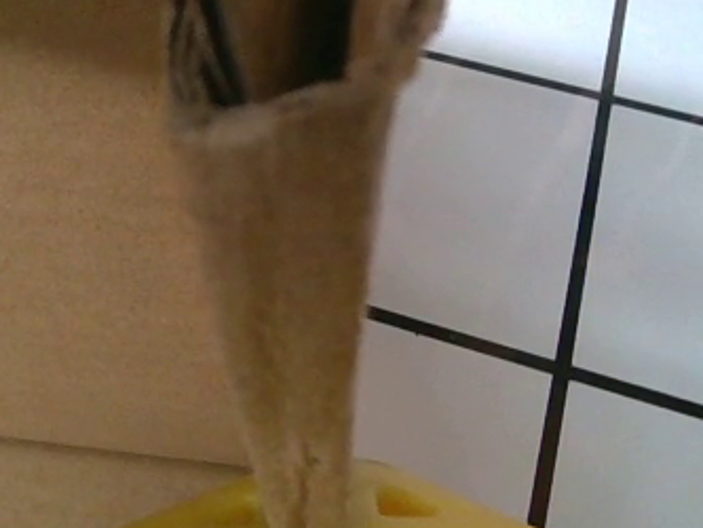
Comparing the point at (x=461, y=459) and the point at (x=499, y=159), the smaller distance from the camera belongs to the point at (x=461, y=459).
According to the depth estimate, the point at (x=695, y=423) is 20.1cm from the camera.
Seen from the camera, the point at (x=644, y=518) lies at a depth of 18.7cm.
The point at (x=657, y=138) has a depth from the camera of 25.4cm.
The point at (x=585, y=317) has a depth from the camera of 21.5cm.
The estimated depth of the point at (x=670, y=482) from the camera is 19.2cm.
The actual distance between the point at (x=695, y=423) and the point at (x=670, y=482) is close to 1.7cm.
